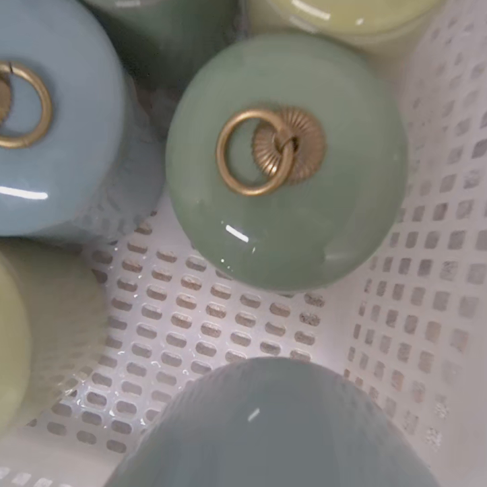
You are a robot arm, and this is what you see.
Determine the physical width of the green canister at (x=287, y=137).
Answer:
7.9 centimeters
How far from the camera would you say the blue canister at (x=18, y=140) is?
Answer:
14.2 centimeters
Range to the green canister at (x=287, y=137)?
Answer:
13.7 centimeters
